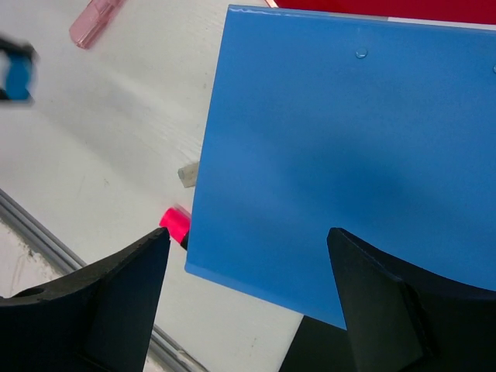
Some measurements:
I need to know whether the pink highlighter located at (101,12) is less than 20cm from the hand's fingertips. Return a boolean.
false
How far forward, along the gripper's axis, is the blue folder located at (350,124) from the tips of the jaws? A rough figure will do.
roughly 11cm
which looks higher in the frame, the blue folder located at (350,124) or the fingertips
the blue folder located at (350,124)
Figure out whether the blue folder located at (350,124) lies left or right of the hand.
right
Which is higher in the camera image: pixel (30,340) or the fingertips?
the fingertips
